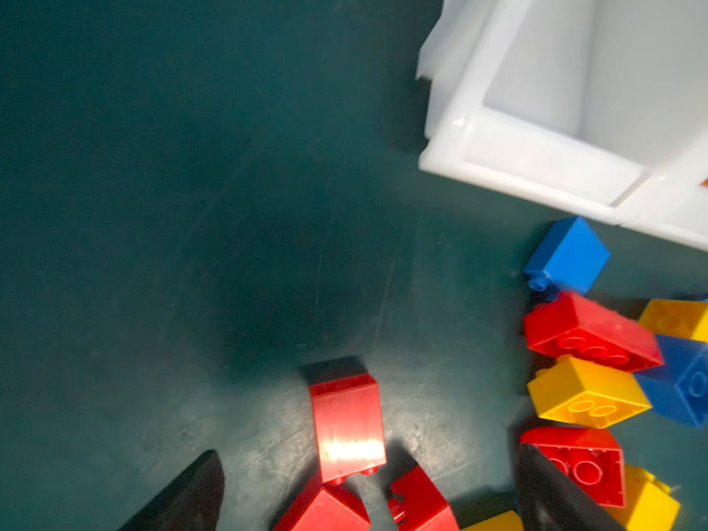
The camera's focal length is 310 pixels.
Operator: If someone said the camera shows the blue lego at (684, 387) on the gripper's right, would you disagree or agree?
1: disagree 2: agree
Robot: 2: agree
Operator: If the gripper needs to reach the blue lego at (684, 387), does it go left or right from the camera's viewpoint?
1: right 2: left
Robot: 1: right
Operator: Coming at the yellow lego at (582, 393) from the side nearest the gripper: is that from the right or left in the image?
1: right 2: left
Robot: 2: left
